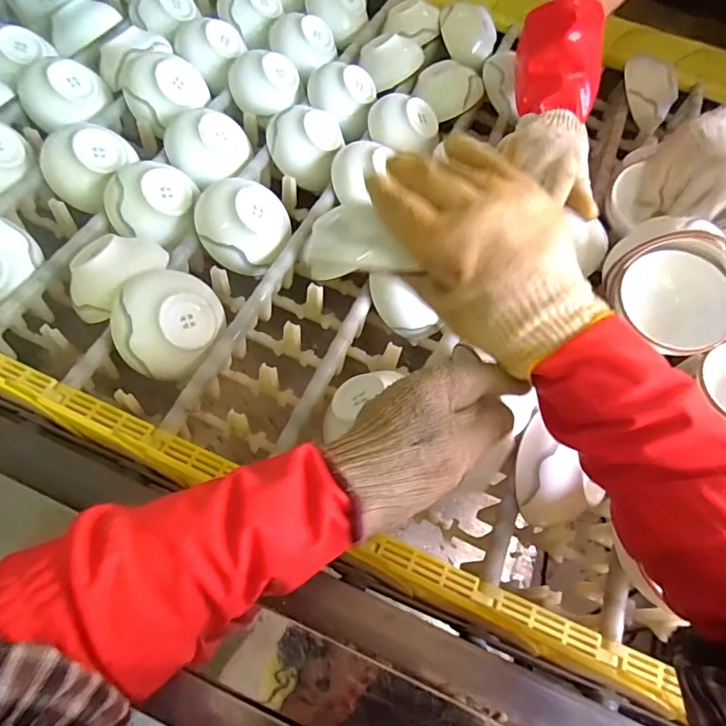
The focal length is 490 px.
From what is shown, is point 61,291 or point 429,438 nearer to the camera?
point 429,438

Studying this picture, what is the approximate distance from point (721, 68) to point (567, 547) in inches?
29.86

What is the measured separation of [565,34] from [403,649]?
661 millimetres

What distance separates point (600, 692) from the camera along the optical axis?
13.96 inches

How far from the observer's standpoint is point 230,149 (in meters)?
0.613

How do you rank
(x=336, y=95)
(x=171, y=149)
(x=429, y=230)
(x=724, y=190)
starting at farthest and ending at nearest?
(x=336, y=95)
(x=171, y=149)
(x=724, y=190)
(x=429, y=230)

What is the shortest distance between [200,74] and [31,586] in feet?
2.210

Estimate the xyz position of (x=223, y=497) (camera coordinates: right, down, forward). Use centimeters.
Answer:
(-7.8, 7.6, 27.2)

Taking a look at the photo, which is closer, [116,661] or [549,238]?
[116,661]

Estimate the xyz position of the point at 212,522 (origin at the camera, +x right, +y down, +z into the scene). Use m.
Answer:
(-0.082, 0.087, 0.263)

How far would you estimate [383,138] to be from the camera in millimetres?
644

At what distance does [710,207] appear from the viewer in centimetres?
53.0

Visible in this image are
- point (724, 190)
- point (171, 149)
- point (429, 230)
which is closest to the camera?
point (429, 230)

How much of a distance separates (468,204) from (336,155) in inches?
14.02

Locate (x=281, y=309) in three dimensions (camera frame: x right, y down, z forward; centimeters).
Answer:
(-9.4, -6.1, 56.5)

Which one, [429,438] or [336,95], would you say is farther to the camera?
[336,95]

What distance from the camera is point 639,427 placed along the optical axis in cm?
27.8

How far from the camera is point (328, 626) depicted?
353 mm

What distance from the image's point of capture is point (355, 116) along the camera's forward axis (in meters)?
0.668

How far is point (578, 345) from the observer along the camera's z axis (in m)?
0.307

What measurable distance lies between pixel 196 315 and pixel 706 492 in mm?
420

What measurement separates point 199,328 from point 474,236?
282mm

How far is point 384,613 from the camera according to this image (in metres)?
0.368
